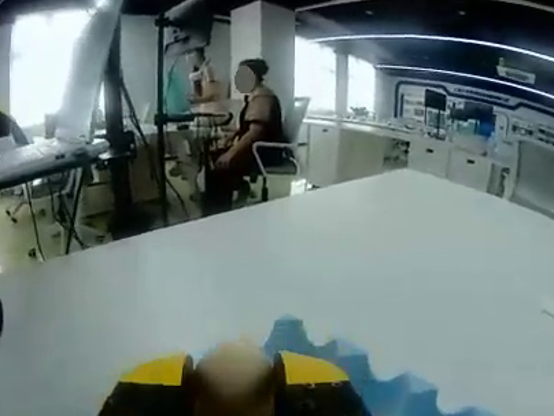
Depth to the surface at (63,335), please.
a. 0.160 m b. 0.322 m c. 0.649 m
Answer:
a
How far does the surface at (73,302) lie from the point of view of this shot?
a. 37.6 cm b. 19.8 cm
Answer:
b
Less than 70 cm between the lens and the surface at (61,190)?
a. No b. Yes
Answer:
a
